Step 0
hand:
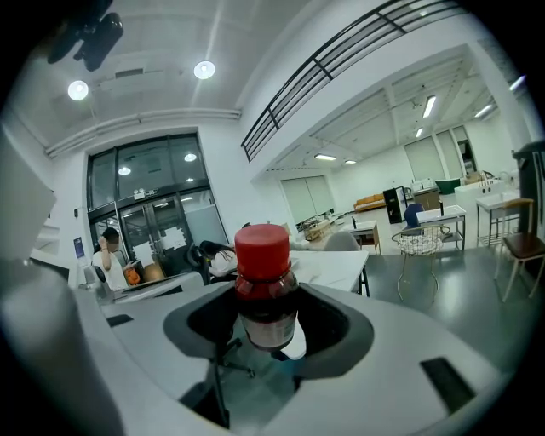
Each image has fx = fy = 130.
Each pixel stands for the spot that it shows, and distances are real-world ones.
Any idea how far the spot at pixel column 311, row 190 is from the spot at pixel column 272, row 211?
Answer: 2.46 meters.
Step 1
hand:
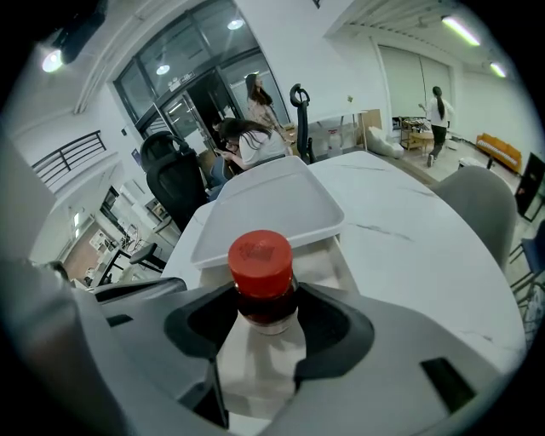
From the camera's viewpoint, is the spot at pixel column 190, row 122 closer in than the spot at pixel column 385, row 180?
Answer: No.
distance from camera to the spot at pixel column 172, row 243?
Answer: 2.14 meters.
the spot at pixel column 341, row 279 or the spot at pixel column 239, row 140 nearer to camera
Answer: The spot at pixel column 341, row 279.
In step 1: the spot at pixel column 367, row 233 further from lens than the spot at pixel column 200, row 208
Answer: No.
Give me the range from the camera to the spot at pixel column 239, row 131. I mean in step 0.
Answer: 3.73 meters.
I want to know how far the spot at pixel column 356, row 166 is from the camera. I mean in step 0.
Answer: 5.27 meters.
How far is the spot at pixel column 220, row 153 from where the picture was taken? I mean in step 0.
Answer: 3.33 meters.
